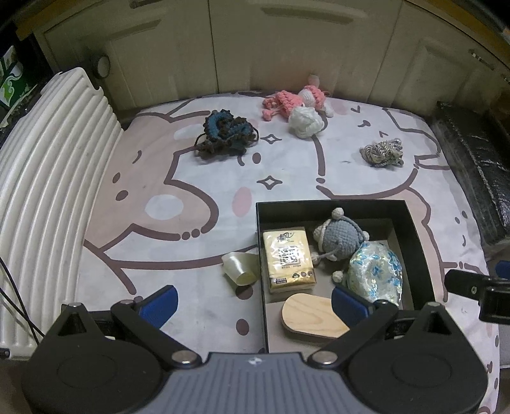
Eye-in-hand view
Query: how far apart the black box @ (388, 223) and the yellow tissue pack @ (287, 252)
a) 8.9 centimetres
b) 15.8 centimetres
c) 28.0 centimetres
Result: b
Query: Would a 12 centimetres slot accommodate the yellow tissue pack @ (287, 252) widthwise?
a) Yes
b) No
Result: a
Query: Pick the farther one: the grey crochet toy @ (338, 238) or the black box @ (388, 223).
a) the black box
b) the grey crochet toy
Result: a
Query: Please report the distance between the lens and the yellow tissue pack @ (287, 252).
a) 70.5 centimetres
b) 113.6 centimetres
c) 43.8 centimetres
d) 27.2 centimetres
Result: d
